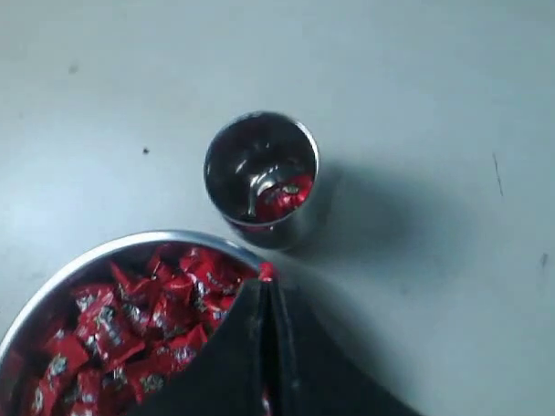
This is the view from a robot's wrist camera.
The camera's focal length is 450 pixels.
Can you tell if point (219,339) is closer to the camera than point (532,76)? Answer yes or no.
Yes.
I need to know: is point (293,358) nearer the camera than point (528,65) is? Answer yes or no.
Yes.
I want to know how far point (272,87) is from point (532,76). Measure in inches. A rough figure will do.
Looks like 7 in.
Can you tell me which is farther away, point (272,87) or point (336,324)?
Point (272,87) is the more distant one.
